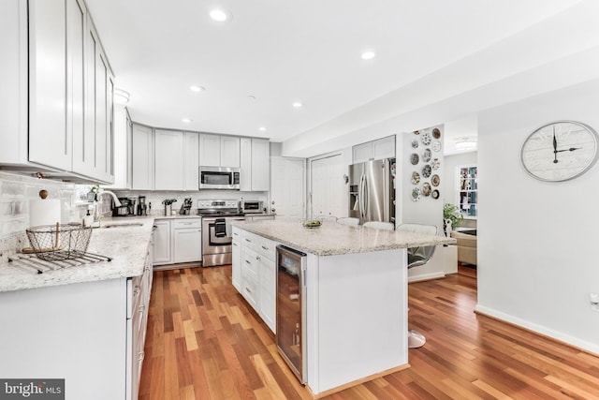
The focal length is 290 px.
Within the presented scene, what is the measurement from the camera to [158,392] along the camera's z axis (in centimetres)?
181

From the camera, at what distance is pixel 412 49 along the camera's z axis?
2285mm

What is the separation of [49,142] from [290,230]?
1841 millimetres

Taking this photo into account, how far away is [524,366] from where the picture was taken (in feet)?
6.84

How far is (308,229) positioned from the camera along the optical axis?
9.44ft

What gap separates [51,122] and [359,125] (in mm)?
3124

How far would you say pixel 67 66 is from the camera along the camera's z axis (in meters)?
1.41

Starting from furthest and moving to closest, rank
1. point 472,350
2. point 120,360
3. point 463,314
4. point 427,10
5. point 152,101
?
point 152,101 > point 463,314 > point 472,350 > point 427,10 > point 120,360

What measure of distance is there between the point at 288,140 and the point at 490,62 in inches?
155

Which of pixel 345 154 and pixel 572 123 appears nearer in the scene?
pixel 572 123

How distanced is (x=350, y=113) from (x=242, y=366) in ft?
10.3

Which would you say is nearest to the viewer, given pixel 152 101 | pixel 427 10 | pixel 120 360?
pixel 120 360

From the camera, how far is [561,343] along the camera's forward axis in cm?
242

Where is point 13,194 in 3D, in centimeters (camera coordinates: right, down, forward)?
(-152, -3, 154)

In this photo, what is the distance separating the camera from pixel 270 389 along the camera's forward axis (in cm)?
184

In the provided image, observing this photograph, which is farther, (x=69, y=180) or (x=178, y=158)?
(x=178, y=158)

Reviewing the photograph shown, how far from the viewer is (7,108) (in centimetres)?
103

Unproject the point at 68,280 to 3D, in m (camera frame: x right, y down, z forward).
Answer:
(-0.93, 0.33, 1.17)

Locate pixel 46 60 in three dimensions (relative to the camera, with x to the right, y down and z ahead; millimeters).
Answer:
(-1018, -561, 1162)

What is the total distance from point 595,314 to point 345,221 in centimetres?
235

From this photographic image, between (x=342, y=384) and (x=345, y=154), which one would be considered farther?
(x=345, y=154)

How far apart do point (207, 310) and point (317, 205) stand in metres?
3.31

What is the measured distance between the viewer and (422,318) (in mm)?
2900
